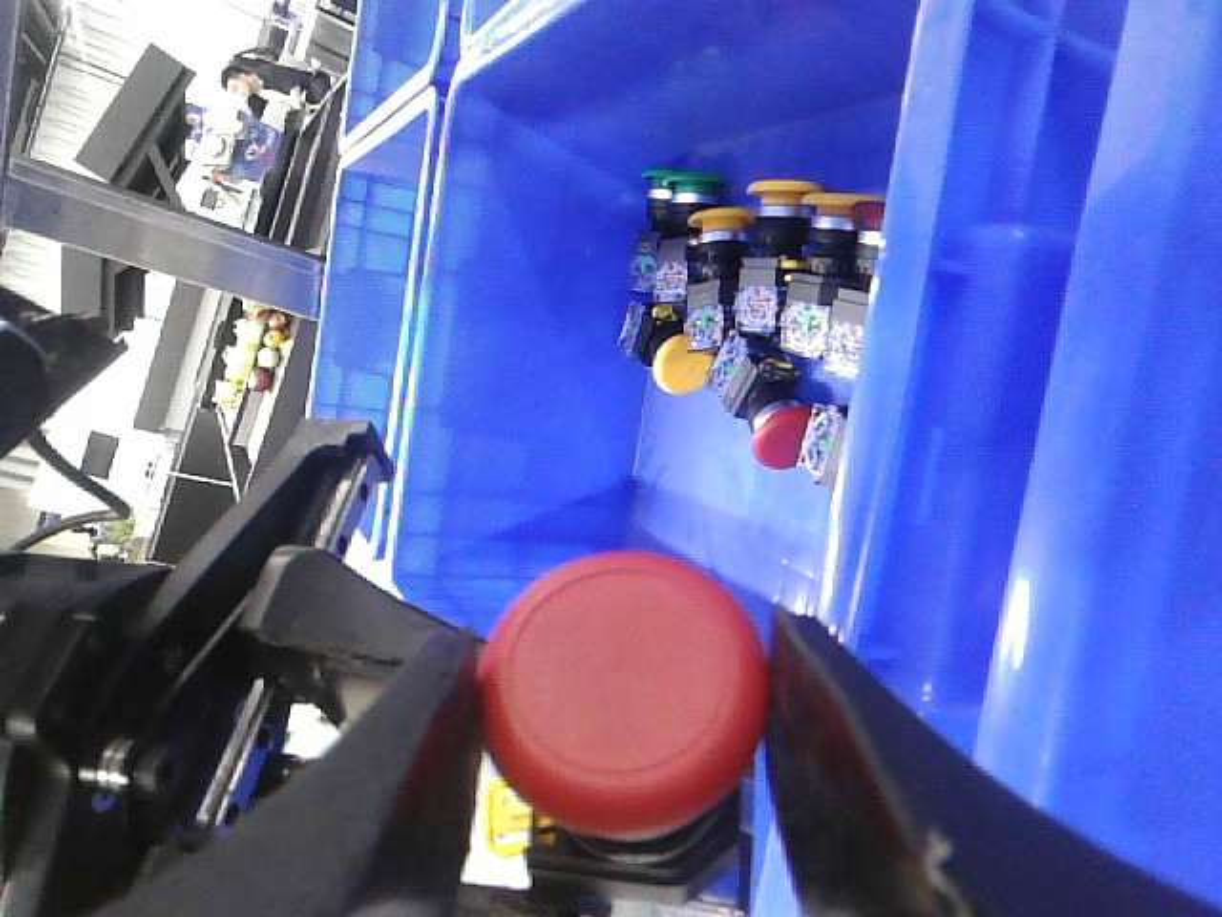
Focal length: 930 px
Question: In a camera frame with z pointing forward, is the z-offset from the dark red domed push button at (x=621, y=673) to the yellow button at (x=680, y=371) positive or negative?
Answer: positive

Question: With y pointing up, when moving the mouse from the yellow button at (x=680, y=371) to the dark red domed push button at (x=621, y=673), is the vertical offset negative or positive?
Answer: negative

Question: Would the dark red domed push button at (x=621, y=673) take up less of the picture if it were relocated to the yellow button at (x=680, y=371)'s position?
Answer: yes

